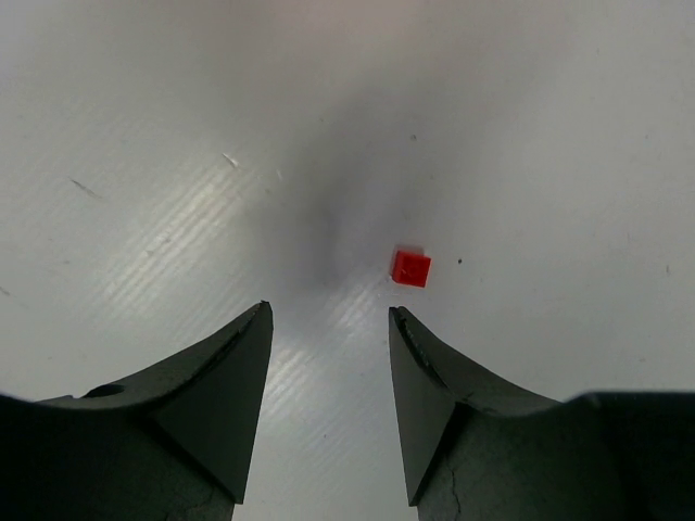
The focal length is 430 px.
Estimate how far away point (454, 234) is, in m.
0.228
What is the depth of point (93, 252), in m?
0.202
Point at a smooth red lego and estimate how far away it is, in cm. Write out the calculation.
Pixel: (411, 266)
Edge pixels: (394, 265), (427, 272)
Apparent span = sqrt((427 - 394)^2 + (272 - 265)^2) = 34 px
True span: about 1.8 cm
Distance = focal length * true span / apparent span = 430 * 1.8 / 34 = 22.8 cm
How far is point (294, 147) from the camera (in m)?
0.206
